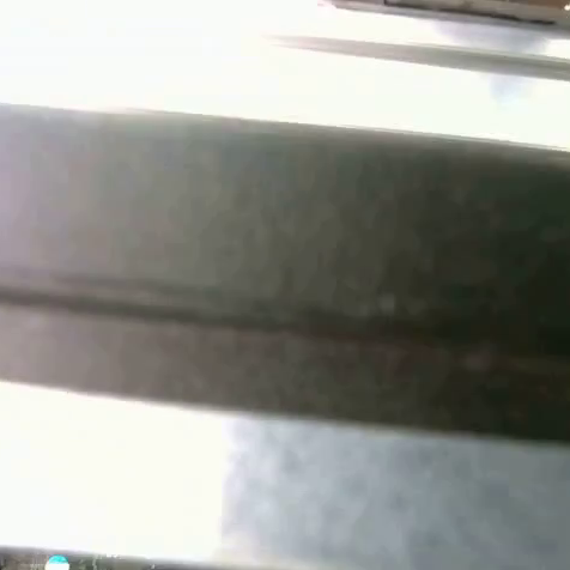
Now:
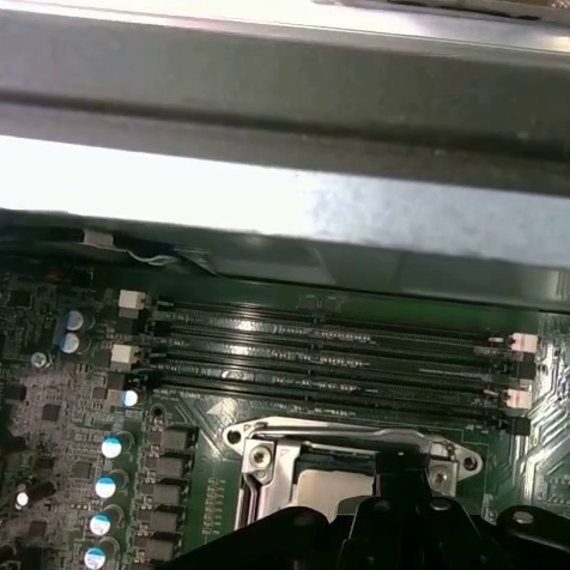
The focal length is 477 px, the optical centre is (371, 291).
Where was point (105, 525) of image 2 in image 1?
out of view
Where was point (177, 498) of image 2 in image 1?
out of view
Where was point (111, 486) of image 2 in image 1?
[64, 566]
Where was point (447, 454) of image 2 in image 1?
hidden
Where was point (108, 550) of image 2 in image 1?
out of view
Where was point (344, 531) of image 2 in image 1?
out of view
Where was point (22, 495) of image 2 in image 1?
out of view
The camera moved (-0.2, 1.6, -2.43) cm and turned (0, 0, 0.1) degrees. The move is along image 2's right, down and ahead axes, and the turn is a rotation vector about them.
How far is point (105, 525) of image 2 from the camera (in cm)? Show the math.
In image 1: out of view, so can't triangulate
Estimated depth ≈ 17.6 cm
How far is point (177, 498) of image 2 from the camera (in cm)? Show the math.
In image 1: out of view, so can't triangulate
Estimated depth ≈ 18.0 cm
